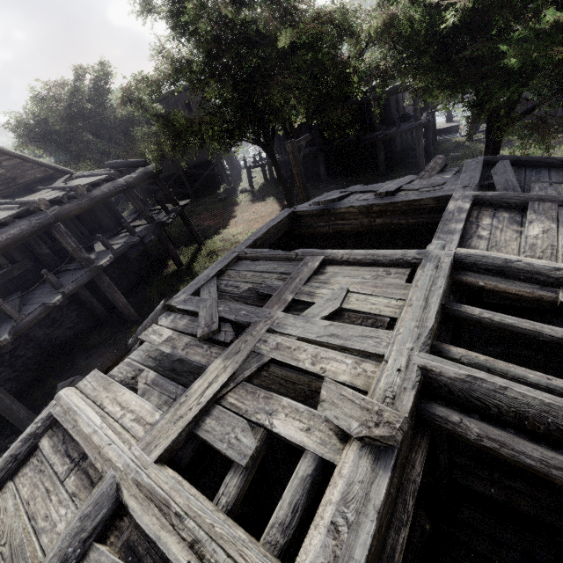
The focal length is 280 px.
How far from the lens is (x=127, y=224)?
12727 mm

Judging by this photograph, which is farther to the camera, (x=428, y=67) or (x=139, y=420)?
(x=428, y=67)

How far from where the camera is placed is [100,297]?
1326 centimetres

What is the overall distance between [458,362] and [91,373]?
222 inches

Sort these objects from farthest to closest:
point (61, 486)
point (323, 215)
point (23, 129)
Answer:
1. point (23, 129)
2. point (323, 215)
3. point (61, 486)

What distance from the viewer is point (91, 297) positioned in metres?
12.3

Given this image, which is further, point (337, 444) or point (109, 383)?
point (109, 383)

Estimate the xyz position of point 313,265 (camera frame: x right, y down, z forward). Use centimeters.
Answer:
(61, -31, 536)

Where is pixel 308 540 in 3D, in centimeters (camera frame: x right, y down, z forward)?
(20, 191, 207)

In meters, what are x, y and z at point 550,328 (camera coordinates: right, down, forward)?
(3.15, 0.55, 3.30)

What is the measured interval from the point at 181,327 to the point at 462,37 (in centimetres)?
1041

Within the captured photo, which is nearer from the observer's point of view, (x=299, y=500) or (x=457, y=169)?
(x=299, y=500)

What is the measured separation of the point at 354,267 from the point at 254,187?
22706 mm

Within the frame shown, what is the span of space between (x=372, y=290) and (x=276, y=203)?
57.6ft

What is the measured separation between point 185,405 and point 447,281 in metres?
3.89

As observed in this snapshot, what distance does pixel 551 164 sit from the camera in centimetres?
634

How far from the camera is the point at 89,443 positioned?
345 centimetres

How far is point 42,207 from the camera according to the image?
375 inches

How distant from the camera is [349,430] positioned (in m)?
2.58

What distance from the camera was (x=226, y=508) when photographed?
2.57 m

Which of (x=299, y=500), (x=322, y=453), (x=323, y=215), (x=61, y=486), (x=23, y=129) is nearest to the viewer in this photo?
(x=299, y=500)

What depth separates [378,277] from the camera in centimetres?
461

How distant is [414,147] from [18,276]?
26269 millimetres
